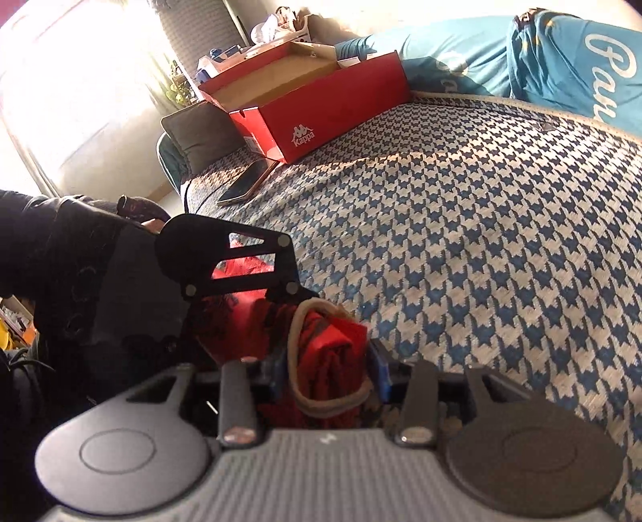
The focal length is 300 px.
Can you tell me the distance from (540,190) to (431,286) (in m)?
0.173

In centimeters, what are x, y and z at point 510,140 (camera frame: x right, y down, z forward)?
(24.5, -19.0, 32.1)

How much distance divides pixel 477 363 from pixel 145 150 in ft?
9.791

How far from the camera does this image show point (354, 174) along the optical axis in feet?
1.291

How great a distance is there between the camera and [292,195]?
0.417 meters

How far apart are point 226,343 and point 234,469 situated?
0.109 m

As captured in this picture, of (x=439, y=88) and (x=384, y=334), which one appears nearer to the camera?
(x=384, y=334)

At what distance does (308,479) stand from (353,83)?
59.7cm

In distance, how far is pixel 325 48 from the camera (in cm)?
60.0

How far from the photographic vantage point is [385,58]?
1.576 ft

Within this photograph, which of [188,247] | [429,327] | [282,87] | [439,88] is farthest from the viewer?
[282,87]

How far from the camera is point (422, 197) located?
31.6 cm

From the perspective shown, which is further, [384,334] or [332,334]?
[384,334]

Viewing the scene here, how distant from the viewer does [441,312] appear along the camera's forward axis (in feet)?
0.716

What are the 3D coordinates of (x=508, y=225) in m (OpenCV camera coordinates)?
(0.168, -0.052, 0.244)

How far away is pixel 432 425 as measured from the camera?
0.063 m

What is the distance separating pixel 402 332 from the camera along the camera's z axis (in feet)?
0.722

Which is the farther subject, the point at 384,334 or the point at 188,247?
the point at 384,334

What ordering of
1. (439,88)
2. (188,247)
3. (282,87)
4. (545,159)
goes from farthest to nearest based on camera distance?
(282,87) > (439,88) > (545,159) > (188,247)

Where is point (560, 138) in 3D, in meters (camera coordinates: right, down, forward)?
(0.314, -0.193, 0.282)

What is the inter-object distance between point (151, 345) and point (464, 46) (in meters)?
0.648

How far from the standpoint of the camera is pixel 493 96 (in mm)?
400

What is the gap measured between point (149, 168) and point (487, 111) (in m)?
2.845
